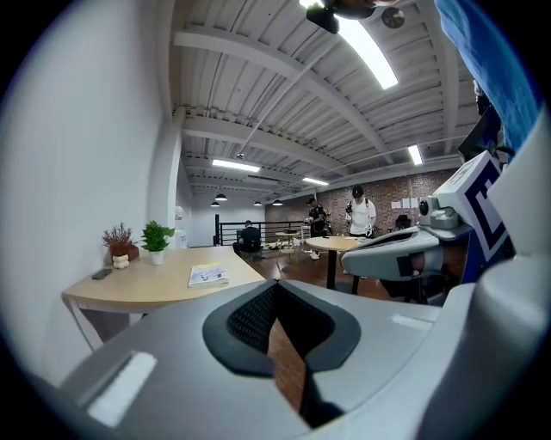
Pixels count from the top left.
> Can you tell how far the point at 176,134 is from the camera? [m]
Roughly 1.527 meters.
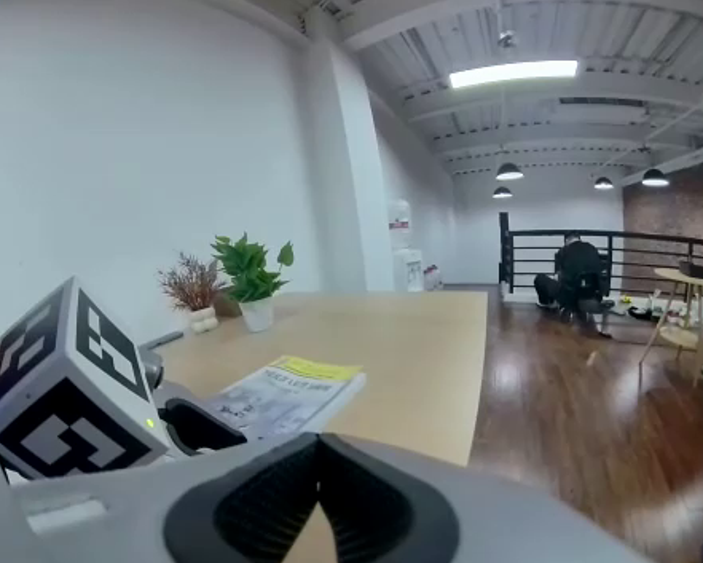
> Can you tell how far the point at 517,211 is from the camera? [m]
Roughly 4.969 meters.
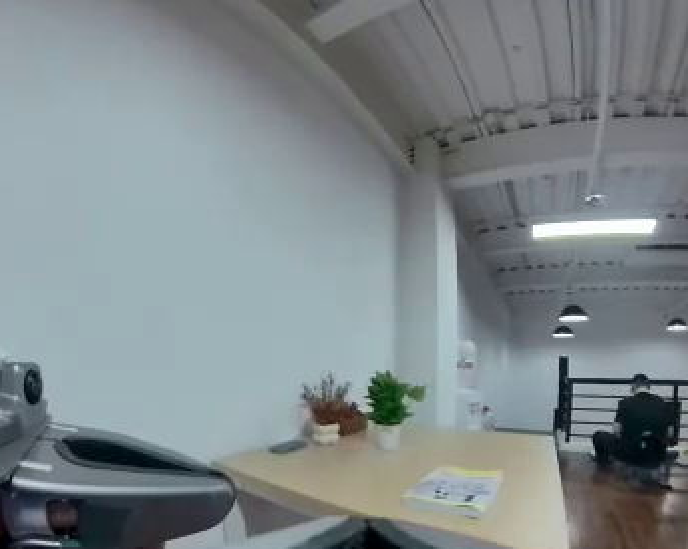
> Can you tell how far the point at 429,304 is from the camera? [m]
Roughly 2.134 meters.
